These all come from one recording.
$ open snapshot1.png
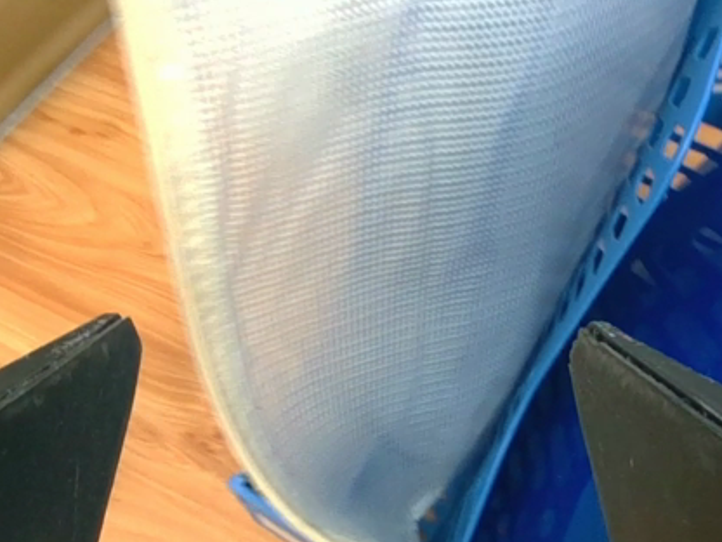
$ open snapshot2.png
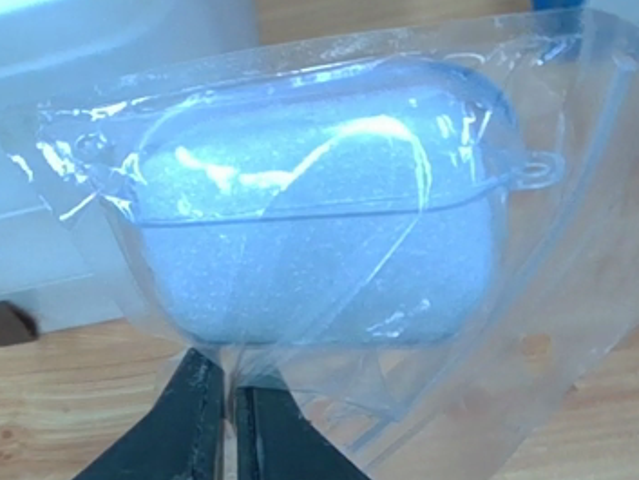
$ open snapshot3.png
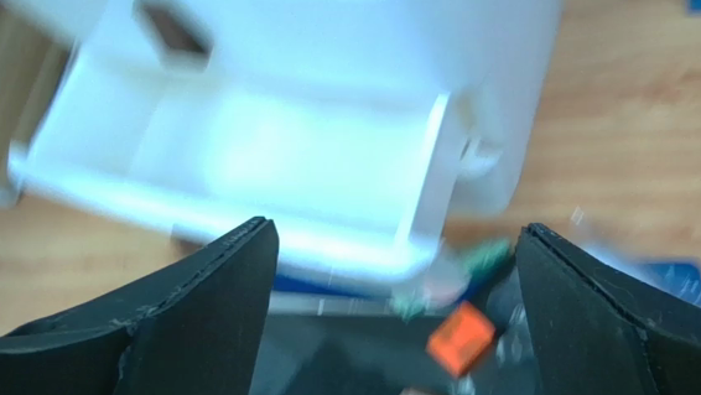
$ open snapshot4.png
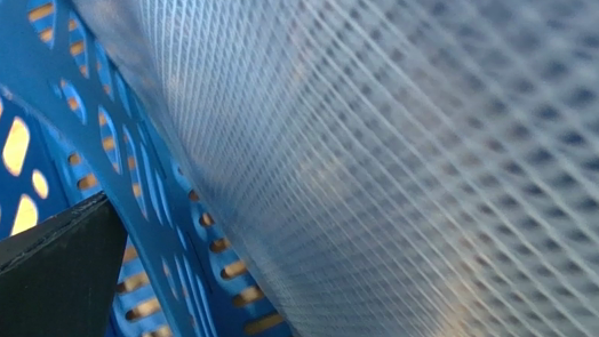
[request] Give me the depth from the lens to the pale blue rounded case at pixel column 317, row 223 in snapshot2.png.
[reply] Looks like 11.8 centimeters.
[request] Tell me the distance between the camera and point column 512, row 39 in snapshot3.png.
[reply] That's 27.6 centimeters.
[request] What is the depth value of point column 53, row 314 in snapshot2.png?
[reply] Somewhere near 36.1 centimeters.
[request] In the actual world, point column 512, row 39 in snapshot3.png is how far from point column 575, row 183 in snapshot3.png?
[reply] Close to 12.1 centimeters.
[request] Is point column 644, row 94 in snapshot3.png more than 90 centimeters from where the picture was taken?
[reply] No.
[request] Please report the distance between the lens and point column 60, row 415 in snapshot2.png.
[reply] That's 38.3 centimeters.
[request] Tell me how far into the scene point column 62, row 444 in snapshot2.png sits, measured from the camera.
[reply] Around 37.9 centimeters.
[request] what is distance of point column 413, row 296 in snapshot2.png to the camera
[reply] 12.3 centimeters or so.
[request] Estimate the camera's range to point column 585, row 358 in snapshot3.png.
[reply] The camera is 9.1 centimeters from point column 585, row 358 in snapshot3.png.
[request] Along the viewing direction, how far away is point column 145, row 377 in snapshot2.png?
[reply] About 38.6 centimeters from the camera.
